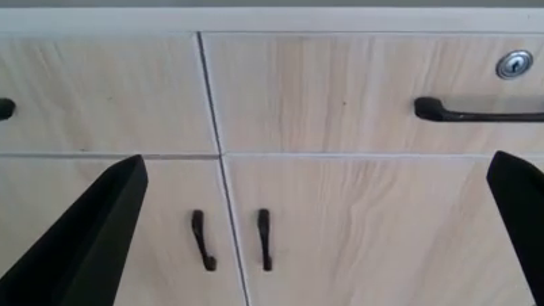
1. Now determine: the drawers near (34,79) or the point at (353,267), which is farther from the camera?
the point at (353,267)
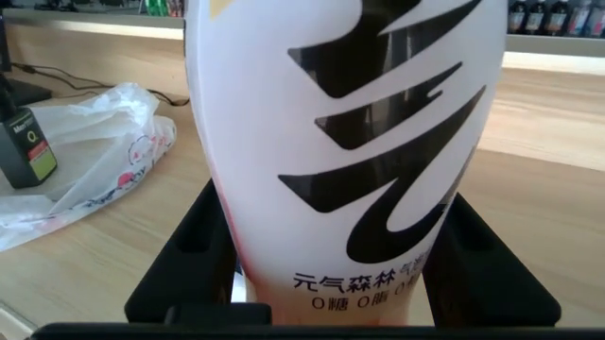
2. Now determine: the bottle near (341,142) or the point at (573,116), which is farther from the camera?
the point at (573,116)
